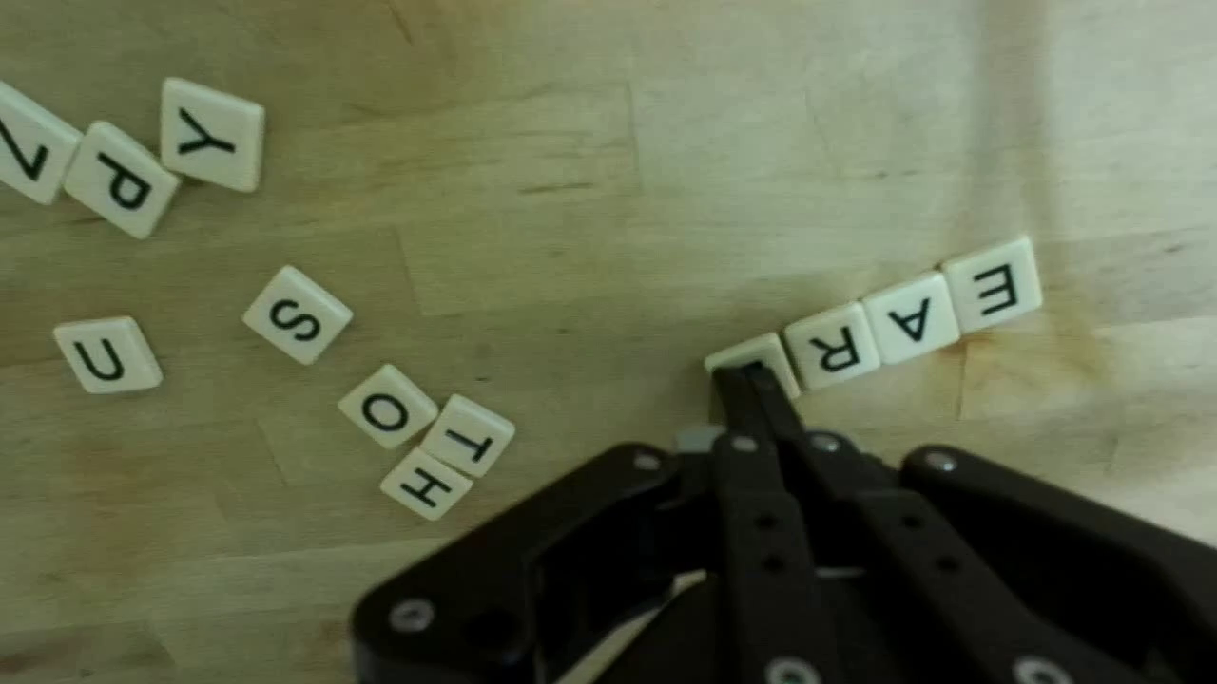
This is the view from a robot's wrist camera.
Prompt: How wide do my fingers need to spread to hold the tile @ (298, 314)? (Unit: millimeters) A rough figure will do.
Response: 19

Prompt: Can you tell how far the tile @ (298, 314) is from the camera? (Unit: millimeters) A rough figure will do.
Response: 163

